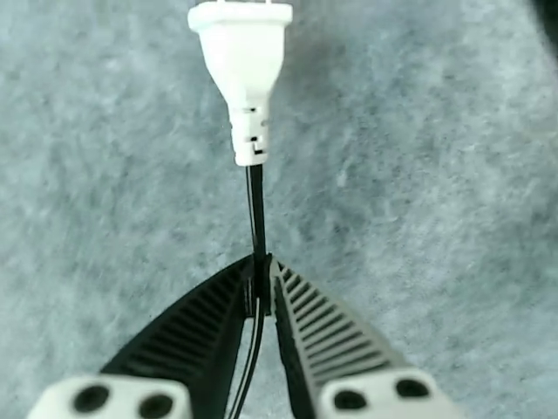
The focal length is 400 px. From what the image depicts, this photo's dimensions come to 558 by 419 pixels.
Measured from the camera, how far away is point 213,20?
0.309ft

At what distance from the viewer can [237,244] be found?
13.1 cm

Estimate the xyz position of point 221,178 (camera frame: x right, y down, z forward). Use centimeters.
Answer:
(-1.5, -0.8, 11.8)

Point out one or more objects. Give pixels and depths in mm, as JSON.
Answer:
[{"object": "white plug", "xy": [245, 71], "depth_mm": 99}]

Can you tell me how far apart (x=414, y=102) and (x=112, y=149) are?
8.5 cm

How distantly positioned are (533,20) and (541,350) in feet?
0.44

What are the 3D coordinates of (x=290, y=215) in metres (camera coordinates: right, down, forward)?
(0.006, 0.003, 0.126)

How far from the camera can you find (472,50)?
10.3cm

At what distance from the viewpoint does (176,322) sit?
97 millimetres

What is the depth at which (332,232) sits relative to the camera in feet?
0.43

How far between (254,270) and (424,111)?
68 mm

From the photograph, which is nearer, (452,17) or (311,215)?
(452,17)

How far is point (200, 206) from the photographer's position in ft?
0.40

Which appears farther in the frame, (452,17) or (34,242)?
(34,242)

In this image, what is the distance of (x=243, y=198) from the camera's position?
0.12m

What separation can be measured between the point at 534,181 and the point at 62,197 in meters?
0.14

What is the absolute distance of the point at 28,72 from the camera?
0.330 feet

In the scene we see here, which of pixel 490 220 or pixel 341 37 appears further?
pixel 490 220
